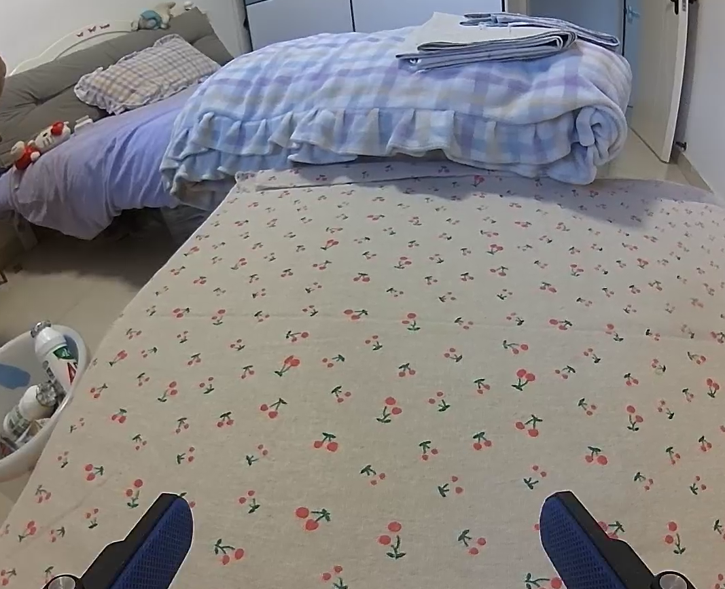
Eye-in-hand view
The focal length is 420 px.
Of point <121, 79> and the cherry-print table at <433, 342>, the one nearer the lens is the cherry-print table at <433, 342>.
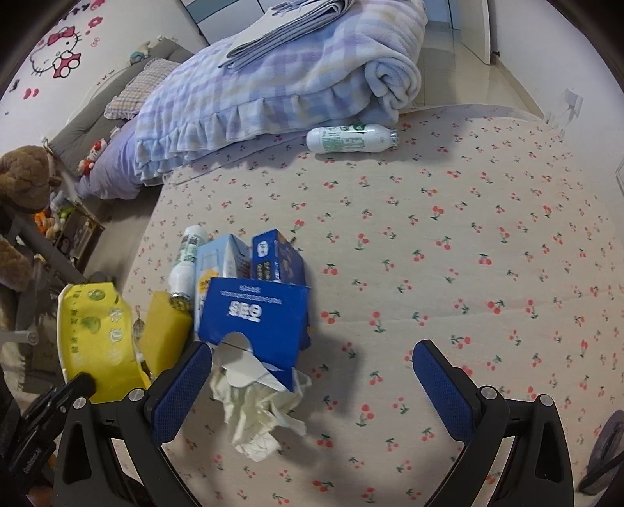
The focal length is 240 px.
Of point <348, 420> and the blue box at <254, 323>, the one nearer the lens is the blue box at <254, 323>.
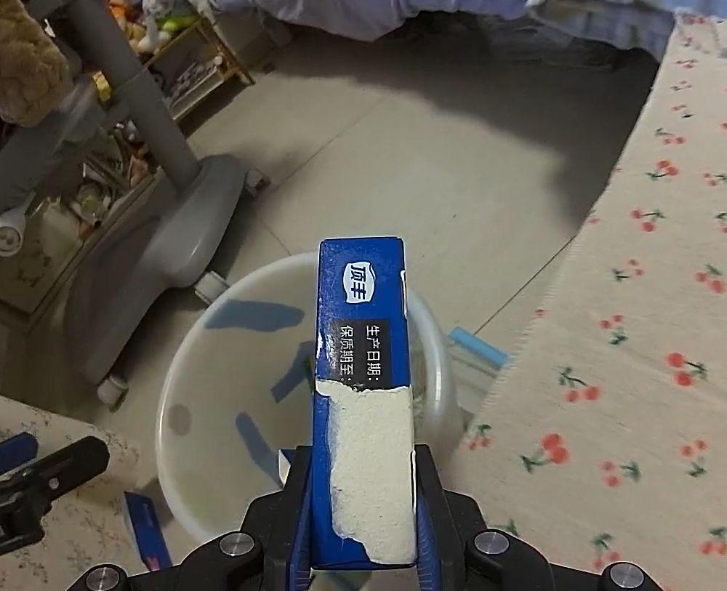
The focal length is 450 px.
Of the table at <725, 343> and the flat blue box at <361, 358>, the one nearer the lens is the flat blue box.
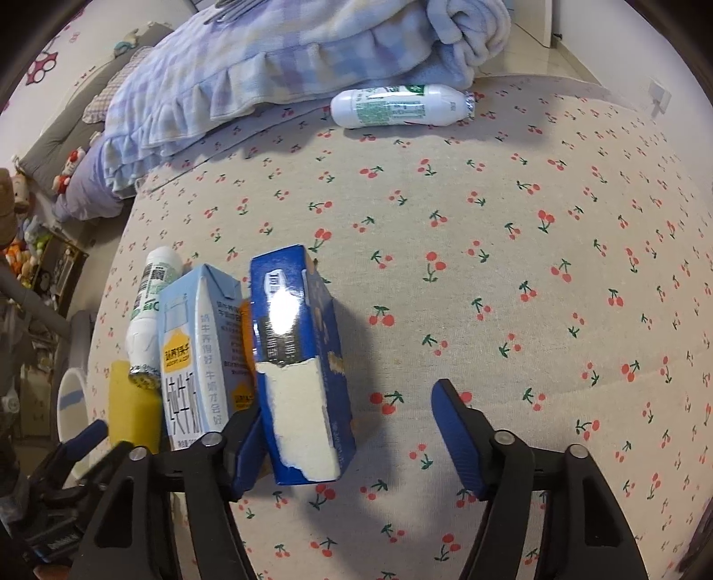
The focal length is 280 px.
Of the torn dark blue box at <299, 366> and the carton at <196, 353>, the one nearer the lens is the torn dark blue box.
